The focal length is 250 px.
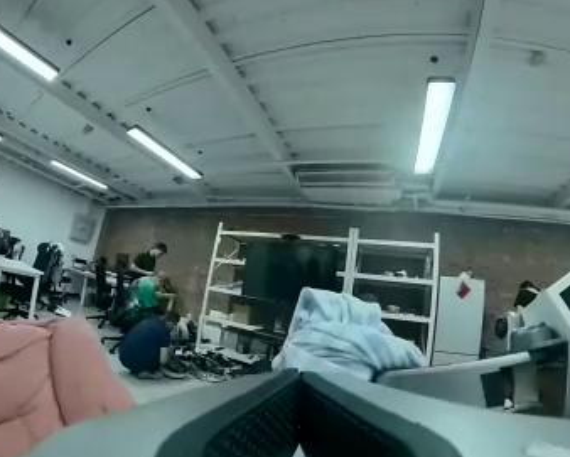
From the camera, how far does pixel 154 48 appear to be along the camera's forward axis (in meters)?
1.986

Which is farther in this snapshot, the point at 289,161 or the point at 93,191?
the point at 93,191

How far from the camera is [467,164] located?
9.014ft

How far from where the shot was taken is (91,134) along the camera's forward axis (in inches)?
133.78

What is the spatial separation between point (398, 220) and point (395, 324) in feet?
5.196

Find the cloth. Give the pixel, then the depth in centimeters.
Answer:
(344, 327), 16.1 centimeters

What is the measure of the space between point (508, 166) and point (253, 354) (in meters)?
4.196

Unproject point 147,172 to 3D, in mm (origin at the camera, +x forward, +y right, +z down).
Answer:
(4533, -2606, -1084)

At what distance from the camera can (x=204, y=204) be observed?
15.972 ft

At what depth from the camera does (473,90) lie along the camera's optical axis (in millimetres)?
1560

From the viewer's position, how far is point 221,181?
449.5 cm

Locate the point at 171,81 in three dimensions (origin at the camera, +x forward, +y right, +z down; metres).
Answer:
(2.411, -1.201, -1.558)

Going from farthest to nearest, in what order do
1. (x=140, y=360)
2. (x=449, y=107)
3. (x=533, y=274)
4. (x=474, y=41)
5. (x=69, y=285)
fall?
(x=69, y=285), (x=533, y=274), (x=140, y=360), (x=449, y=107), (x=474, y=41)

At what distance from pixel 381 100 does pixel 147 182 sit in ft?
15.109

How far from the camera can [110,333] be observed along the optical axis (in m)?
3.156

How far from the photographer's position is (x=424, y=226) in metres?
3.511

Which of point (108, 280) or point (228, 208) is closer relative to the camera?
point (108, 280)

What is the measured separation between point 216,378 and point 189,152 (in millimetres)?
3208
